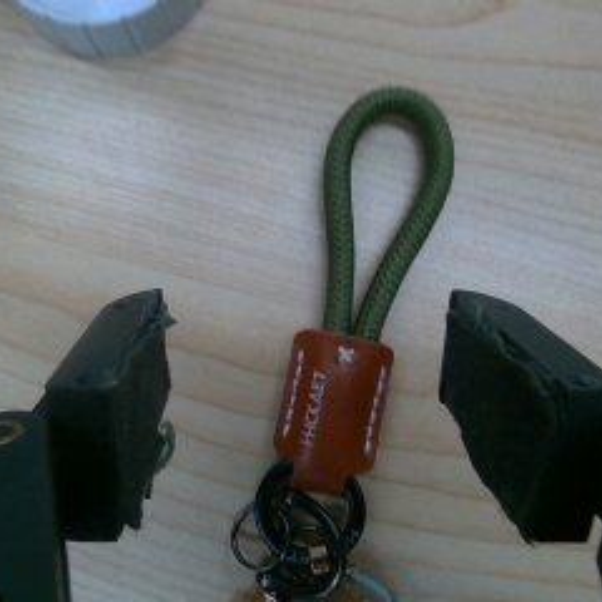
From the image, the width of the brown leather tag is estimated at 0.024 meters.
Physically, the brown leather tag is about 0.038 meters in length.
